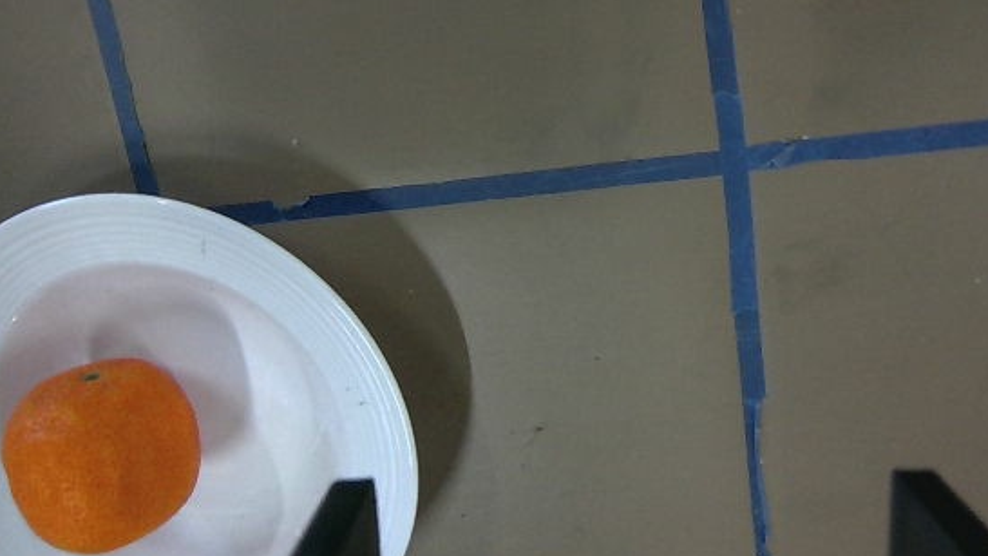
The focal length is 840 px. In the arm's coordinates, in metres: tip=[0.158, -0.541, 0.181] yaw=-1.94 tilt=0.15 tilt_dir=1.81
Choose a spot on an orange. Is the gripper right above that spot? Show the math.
Orange: at (102, 440)
Spot straight below the gripper: (651, 244)
Gap right in the picture ≈ -0.208 m
Gap up in the picture ≈ -0.066 m
Picture right, in the arm's axes = (cos(yaw), sin(yaw)) = (cos(-1.94), sin(-1.94)) = (-0.361, -0.933)
Picture up, in the arm's axes = (-sin(yaw), cos(yaw)) = (0.933, -0.361)
Move = gap right × picture right + gap up × picture up = -0.208 × (-0.361, -0.933) + (-0.066) × (0.933, -0.361) = (0.014, 0.218) m
New position = tip + move = (0.158, -0.541) + (0.014, 0.218) = (0.172, -0.323) m
Length of the move = √(0.014² + 0.218²) = 0.218 m
Lined up (within 0.02 m)? 0.218 ≥ 0.02, so no
